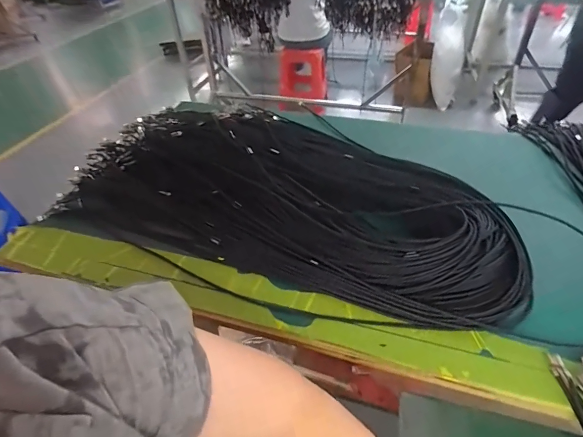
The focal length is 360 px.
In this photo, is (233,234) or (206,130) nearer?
(233,234)

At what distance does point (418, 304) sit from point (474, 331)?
0.070 m

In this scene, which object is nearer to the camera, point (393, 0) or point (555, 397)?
point (555, 397)

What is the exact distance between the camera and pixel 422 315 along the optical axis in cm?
44.7

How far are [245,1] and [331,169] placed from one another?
5.562 ft

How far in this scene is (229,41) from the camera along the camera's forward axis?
230.0 cm

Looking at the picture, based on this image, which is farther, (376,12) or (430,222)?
(376,12)

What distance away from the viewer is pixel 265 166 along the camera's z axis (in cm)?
66.1

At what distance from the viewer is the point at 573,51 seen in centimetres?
160.4

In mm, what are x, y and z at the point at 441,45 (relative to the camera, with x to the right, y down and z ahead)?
(942, -1089, 2233)

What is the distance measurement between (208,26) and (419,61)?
134.7 cm

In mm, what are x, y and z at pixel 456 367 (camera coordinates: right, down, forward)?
(187, 169, 405)

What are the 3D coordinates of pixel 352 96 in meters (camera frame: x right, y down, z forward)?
(0.458, -0.907, 2.652)

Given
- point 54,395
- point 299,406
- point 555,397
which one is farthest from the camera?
point 555,397

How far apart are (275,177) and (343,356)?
12.82 inches

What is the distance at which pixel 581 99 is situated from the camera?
5.540ft

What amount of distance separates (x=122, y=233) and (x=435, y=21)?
2.419 metres

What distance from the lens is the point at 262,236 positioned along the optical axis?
0.551 metres

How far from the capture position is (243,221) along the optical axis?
22.52 inches

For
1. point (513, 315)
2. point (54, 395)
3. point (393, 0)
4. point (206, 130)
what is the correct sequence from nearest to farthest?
1. point (54, 395)
2. point (513, 315)
3. point (206, 130)
4. point (393, 0)

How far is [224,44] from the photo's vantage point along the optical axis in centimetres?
234.2

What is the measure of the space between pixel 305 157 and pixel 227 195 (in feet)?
0.572

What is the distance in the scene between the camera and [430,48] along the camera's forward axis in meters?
2.117
